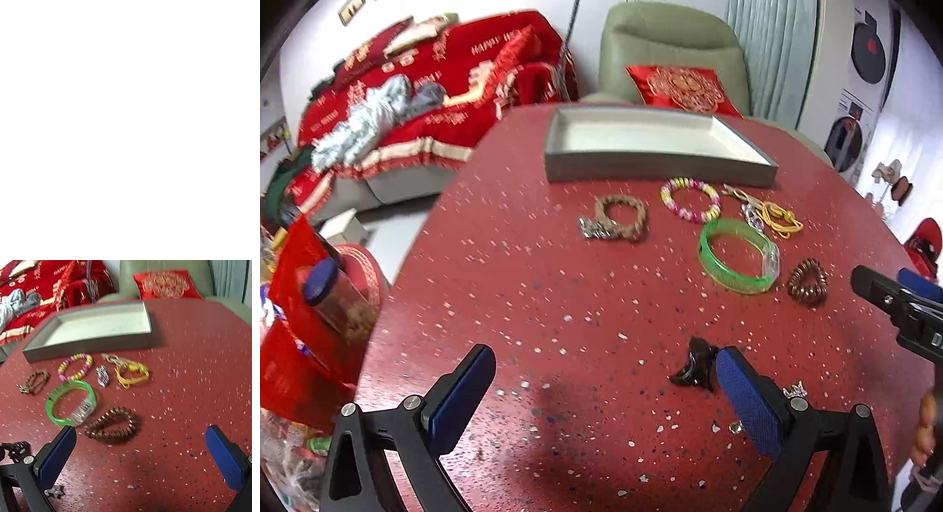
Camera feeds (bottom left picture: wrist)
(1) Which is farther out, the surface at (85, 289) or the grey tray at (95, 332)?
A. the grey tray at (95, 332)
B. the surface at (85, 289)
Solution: B.
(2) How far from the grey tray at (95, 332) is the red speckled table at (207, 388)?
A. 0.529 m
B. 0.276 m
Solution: B.
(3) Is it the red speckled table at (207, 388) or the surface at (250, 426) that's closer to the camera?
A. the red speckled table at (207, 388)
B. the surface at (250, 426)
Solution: B.
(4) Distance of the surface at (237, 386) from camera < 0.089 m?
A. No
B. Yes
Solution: A.
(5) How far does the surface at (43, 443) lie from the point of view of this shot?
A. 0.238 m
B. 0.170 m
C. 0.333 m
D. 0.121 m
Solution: B.
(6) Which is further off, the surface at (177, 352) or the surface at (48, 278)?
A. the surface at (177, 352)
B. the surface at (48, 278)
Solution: B.
